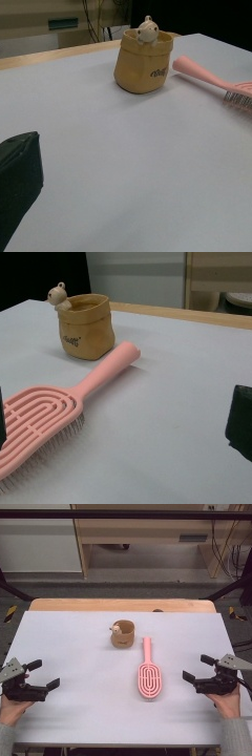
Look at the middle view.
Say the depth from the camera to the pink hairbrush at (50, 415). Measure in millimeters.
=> Looks like 199 millimeters.
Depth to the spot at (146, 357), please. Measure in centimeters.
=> 32.5 centimeters, roughly.
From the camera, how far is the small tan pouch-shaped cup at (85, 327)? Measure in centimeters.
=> About 30.0 centimeters.
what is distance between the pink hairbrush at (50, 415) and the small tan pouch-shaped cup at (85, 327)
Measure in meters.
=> I'd say 0.144 meters.
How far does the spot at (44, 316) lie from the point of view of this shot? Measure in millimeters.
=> It's 524 millimeters away.
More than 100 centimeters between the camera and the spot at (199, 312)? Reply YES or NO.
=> NO
